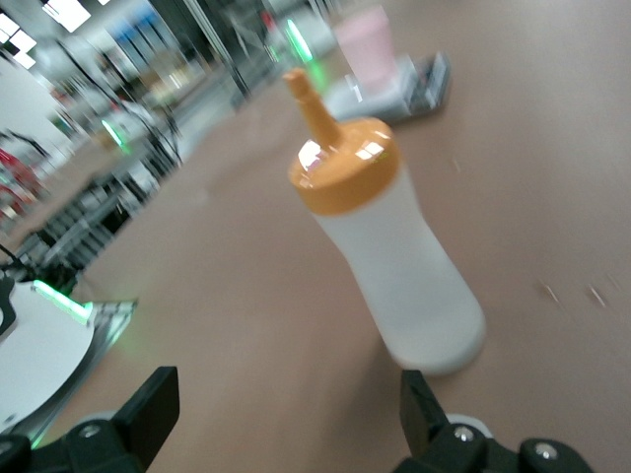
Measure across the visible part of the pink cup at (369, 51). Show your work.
Real span ≈ 6.7 cm
Opposite edges: (348, 62), (391, 41)
Span in pixels = √((391 − 348)² + (62 − 41)²) = 48 px
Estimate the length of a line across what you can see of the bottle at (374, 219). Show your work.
Real span ≈ 4.2 cm
Opposite edges: (333, 241), (415, 199)
Span in pixels = √((415 − 333)² + (241 − 199)²) = 92 px
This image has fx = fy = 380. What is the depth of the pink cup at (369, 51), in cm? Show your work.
Distance from the camera = focal length × real span / span in pixels = 380 × 6.7 / 48 = 53.0 cm
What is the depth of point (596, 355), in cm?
21.2
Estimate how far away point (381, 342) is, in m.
0.287
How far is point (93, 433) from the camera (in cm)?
10.4
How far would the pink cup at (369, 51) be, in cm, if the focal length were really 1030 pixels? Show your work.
Distance from the camera = focal length × real span / span in pixels = 1030 × 6.7 / 48 = 143.8 cm
